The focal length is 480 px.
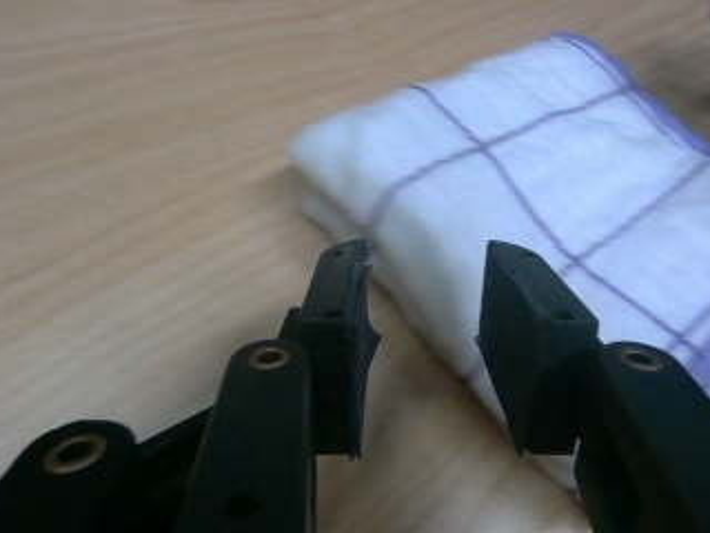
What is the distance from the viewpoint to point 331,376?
7.6cm

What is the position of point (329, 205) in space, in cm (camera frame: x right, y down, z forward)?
(-0.8, -1.9, 14.7)

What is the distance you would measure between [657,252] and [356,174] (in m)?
0.09

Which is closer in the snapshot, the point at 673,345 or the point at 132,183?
the point at 673,345

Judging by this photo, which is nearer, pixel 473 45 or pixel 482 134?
pixel 482 134

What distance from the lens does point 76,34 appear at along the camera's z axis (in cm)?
18.7

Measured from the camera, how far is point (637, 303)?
4.82 inches

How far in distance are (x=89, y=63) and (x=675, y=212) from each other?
0.677 ft

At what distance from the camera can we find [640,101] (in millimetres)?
177

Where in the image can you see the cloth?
(600, 223)

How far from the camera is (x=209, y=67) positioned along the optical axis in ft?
0.61

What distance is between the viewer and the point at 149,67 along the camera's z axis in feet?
0.60

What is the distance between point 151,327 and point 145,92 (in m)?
0.10

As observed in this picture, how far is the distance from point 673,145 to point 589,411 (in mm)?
144

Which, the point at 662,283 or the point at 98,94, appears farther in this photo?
the point at 98,94

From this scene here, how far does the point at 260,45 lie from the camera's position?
0.654 feet

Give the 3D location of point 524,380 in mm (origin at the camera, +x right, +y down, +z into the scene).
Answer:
(27, 18, 74)

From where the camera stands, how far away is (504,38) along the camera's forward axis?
0.758 feet
